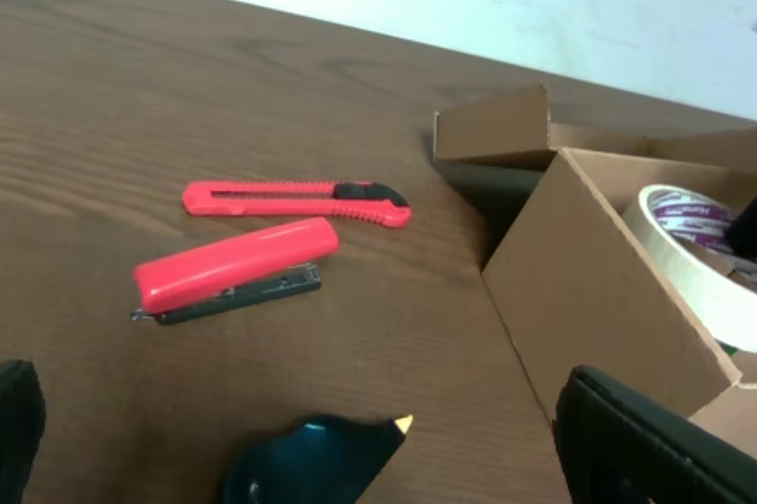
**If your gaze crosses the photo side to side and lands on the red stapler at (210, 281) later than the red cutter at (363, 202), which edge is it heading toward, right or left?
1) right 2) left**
2) left

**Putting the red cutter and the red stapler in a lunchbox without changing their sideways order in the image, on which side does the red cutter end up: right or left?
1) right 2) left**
1) right

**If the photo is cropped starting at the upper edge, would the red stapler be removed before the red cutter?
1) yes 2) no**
2) no

